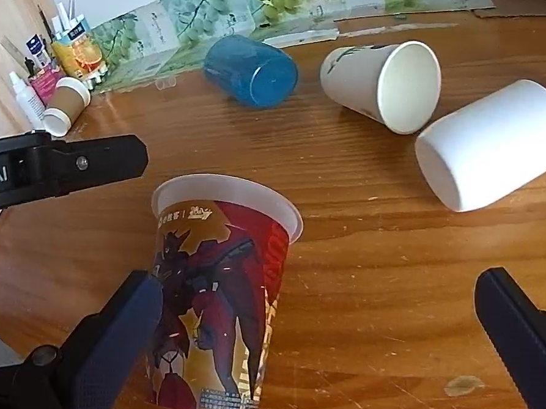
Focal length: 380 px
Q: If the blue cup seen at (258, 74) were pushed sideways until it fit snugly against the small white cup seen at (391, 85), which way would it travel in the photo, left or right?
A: right
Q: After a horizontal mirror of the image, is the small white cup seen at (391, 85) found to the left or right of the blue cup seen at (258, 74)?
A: left
